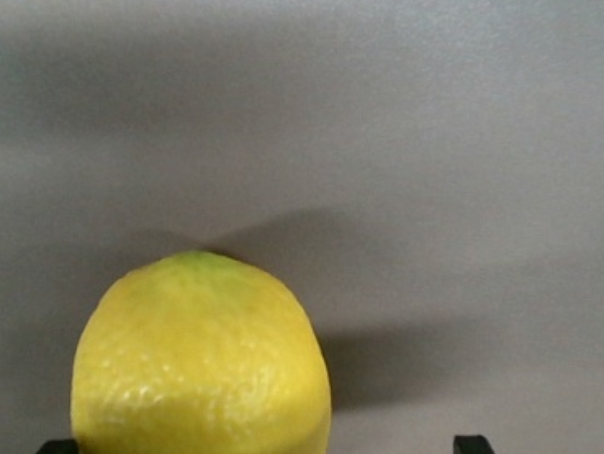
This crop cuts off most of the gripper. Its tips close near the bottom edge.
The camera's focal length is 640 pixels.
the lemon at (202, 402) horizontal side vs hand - left
